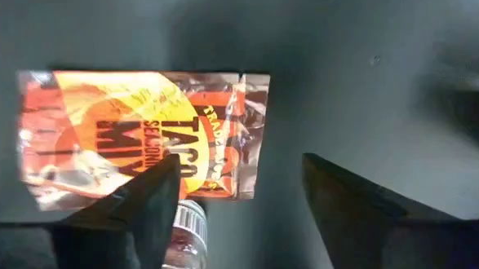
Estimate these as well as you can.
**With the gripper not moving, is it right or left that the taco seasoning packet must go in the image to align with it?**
Right

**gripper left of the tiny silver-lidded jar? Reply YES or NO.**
NO

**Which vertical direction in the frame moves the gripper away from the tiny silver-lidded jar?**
Up

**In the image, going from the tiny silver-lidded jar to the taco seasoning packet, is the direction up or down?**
Up

